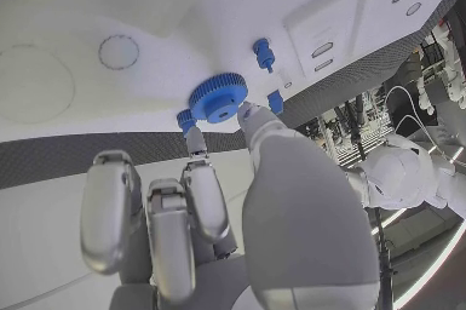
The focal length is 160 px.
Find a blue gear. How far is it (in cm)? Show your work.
Pixel: (218, 97)
Opposite edges: (192, 112), (246, 85)
Span in pixels = √((246 - 192)² + (112 - 85)²) = 60 px
Physical span ≈ 5.7 cm
Distance = focal length × physical span / span in pixels = 160 × 5.7 / 60 = 15.2 cm
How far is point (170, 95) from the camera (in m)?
0.133
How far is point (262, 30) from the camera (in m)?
0.107
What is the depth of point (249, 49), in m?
0.123
